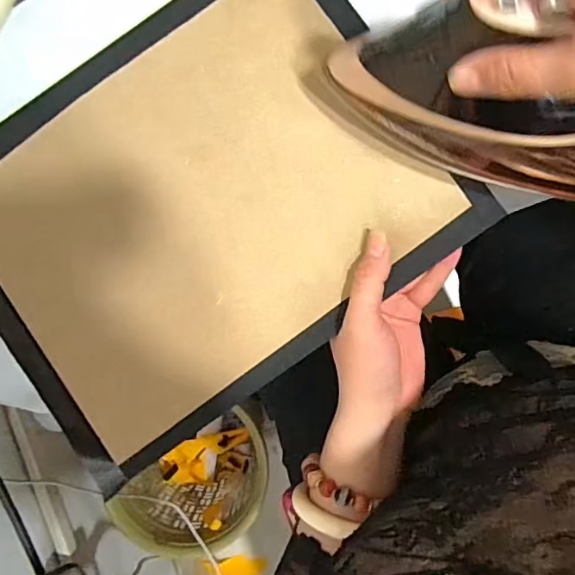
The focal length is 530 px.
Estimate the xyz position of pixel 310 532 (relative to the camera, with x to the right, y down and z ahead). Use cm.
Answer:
(1.6, 16.5, 36.3)

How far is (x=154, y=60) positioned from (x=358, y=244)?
0.187 metres

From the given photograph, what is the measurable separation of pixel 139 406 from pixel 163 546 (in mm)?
609

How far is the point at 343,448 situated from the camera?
34.9 cm

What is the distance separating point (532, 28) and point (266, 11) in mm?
204

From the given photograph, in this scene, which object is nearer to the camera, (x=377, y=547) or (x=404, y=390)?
(x=377, y=547)

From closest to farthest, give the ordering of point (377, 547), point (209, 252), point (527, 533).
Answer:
1. point (527, 533)
2. point (377, 547)
3. point (209, 252)

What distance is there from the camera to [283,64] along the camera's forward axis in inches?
13.69

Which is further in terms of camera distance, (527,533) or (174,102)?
(174,102)

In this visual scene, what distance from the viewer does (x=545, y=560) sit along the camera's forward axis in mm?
206

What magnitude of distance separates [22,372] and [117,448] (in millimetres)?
80

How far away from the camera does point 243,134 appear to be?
352 mm

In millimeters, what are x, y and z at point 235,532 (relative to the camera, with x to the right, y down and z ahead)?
(-82, 384, 847)

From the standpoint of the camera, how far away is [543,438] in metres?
0.258

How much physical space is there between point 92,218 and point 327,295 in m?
0.169

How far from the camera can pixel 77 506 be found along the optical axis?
2.525 feet

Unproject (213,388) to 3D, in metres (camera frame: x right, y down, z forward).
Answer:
(-0.049, 0.066, 0.353)

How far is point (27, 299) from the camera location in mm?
357

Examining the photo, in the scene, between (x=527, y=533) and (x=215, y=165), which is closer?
(x=527, y=533)

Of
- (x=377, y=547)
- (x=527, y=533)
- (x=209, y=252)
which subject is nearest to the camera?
(x=527, y=533)

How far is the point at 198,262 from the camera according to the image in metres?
0.351

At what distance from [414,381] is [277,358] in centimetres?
9.7

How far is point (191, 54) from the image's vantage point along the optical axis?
354 mm
